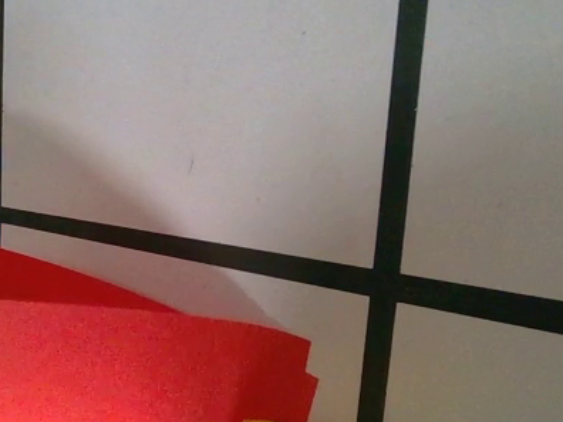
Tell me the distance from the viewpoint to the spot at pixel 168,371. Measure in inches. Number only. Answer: 3.7
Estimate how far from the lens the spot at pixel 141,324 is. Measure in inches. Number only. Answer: 3.7
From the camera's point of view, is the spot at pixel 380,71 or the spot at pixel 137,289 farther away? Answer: spot at pixel 137,289
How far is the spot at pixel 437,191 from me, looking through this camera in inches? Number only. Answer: 3.0
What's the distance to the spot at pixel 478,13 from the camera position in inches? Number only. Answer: 2.9
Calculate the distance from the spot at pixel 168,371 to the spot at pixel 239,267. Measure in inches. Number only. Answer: 0.9
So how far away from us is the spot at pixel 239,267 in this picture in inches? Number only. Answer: 3.7
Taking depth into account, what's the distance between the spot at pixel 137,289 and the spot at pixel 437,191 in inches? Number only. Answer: 2.3
